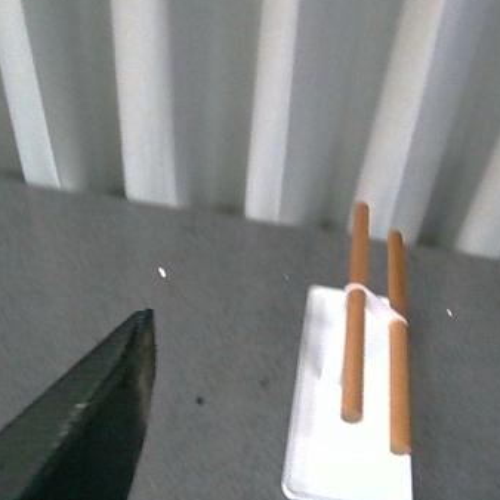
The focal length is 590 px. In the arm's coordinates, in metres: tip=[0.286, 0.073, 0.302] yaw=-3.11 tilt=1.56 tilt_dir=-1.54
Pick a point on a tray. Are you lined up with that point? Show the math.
Tray: at (318, 477)
Going straight down, the gripper lands: below the image
Offset right in the image ≈ 0.040 m
Offset up in the image ≈ 0.204 m
Image right, in the arm's axes = (cos(yaw), sin(yaw)) = (cos(-3.11), sin(-3.11)) = (-1.000, -0.032)
Image up, in the arm's axes = (-sin(yaw), cos(yaw)) = (0.032, -1.000)
Move = offset right × image right + offset up × image up = 0.040 × (-1.000, -0.032) + 0.204 × (0.032, -1.000) = (-0.033, -0.205) m
Goal = tip + move = (0.286, 0.073) + (-0.033, -0.205) = (0.253, -0.132) m
Distance to move = √((-0.033)² + (-0.205)²) = 0.208 m
Lined up (within 0.02 m)? 0.208 ≥ 0.02, so no
